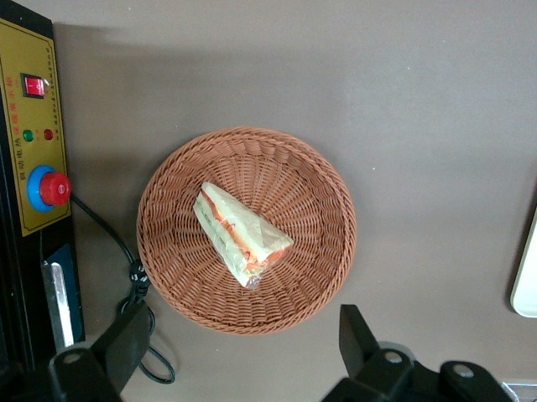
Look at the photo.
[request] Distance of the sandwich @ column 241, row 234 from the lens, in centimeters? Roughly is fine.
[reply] Looks like 38 cm.
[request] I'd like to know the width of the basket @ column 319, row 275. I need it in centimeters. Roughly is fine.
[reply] roughly 29 cm
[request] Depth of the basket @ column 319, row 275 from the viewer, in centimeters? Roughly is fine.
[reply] Estimated at 47 cm.
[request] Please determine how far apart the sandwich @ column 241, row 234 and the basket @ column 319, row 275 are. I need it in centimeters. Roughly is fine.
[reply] approx 16 cm
